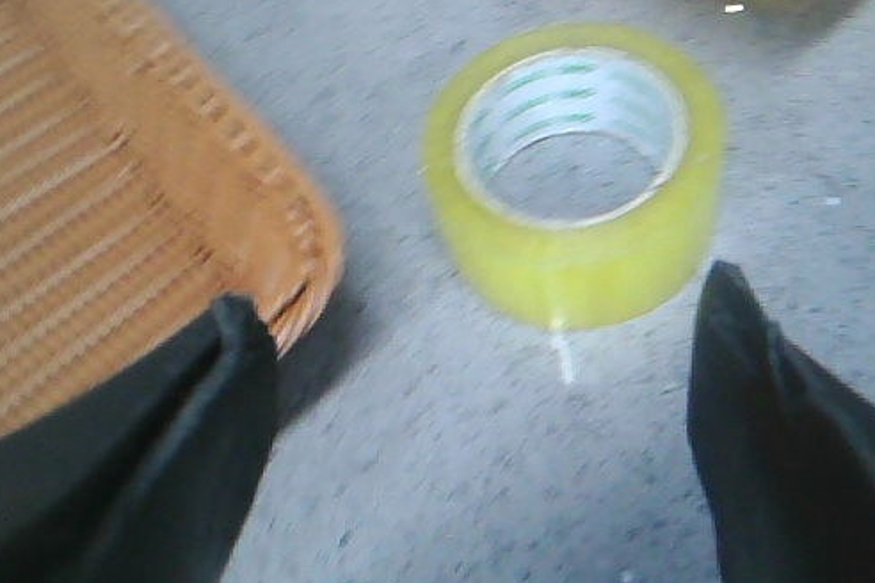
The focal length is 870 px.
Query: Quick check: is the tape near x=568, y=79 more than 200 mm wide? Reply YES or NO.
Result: NO
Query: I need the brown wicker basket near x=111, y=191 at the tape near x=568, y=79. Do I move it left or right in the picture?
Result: right
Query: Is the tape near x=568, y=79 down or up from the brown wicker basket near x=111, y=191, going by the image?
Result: up
